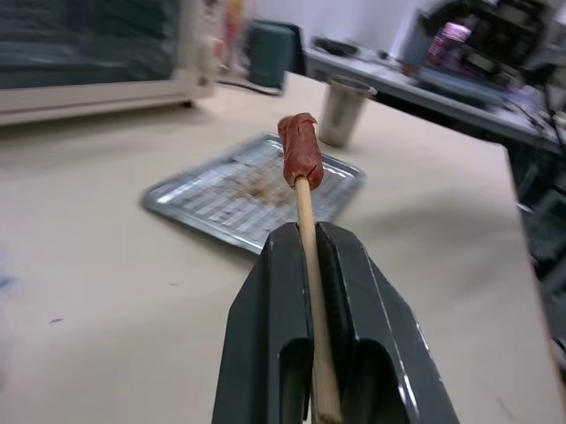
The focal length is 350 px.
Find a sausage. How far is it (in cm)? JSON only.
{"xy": [301, 150], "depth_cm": 14.3}
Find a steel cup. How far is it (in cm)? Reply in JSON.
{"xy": [344, 110], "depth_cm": 47.8}
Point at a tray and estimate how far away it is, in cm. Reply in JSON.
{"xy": [169, 195], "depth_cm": 29.0}
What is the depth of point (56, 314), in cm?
18.4
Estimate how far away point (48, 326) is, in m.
0.178
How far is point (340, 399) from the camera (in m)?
0.063
